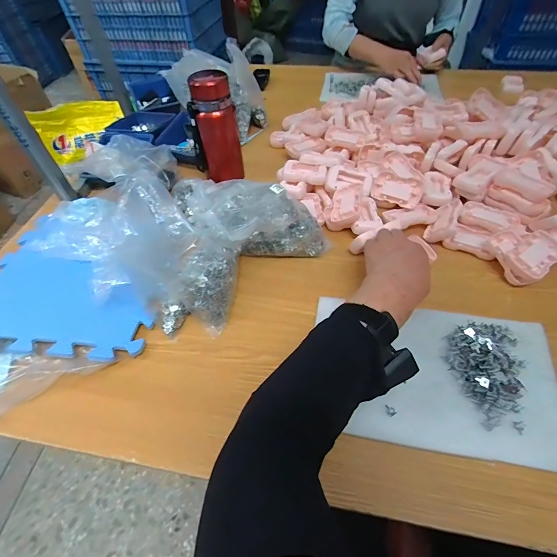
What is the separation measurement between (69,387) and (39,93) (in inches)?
93.41

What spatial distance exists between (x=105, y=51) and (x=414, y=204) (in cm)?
79.5

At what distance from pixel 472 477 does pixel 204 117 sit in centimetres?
67.2

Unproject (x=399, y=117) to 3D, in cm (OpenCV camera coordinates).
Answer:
(26.5, -35.2, 71.2)

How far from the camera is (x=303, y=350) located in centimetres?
32.1

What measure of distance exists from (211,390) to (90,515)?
0.950 metres

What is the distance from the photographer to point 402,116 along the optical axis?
2.321ft

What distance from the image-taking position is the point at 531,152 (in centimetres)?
60.3

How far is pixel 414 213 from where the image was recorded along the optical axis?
1.995 feet

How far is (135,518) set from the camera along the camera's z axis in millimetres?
1004

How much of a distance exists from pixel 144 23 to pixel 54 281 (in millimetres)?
2337

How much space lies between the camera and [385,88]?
78.2 centimetres

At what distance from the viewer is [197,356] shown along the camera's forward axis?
450mm

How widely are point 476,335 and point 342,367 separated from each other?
0.754 feet

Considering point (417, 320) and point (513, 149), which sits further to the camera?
point (513, 149)

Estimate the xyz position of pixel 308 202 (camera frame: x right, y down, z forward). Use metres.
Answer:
(0.059, -0.149, 0.636)

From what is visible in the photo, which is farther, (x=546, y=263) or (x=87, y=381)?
(x=546, y=263)

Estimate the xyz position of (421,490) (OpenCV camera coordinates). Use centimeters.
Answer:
(15.2, 22.7, 35.1)

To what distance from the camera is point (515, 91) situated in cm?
84.9

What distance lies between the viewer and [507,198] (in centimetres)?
57.5

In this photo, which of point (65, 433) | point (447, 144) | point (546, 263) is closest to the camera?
point (65, 433)

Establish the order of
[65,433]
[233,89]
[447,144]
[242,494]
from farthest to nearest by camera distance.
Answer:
[233,89], [447,144], [65,433], [242,494]

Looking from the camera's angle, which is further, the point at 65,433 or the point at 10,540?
the point at 10,540
